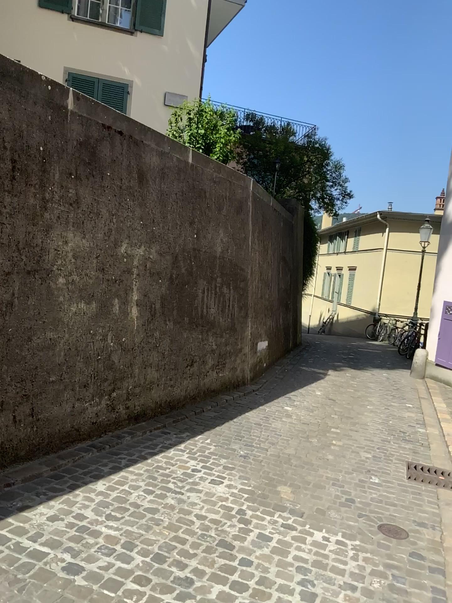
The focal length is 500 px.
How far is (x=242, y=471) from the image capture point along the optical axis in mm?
3676

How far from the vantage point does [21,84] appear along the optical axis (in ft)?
10.3

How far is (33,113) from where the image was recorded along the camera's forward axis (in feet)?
10.6

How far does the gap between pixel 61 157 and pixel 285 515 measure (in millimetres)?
2785

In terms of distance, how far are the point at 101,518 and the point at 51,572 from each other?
52 centimetres

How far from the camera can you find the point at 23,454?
10.8 ft

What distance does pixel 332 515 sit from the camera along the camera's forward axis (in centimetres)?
317

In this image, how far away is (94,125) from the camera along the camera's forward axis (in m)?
3.77

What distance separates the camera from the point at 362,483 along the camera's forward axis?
147 inches

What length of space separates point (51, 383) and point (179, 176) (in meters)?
2.46

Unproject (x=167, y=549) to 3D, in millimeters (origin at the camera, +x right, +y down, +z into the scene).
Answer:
(-299, 1245, 2514)

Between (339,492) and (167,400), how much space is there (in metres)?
1.92

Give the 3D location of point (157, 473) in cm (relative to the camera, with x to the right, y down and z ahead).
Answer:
(-47, 118, 343)

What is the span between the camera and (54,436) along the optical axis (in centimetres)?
351

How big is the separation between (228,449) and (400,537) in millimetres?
1505

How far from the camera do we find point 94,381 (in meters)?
3.90

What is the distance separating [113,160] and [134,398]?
78.9 inches

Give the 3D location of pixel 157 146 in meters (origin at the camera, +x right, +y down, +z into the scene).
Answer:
(-0.65, -1.43, 4.69)
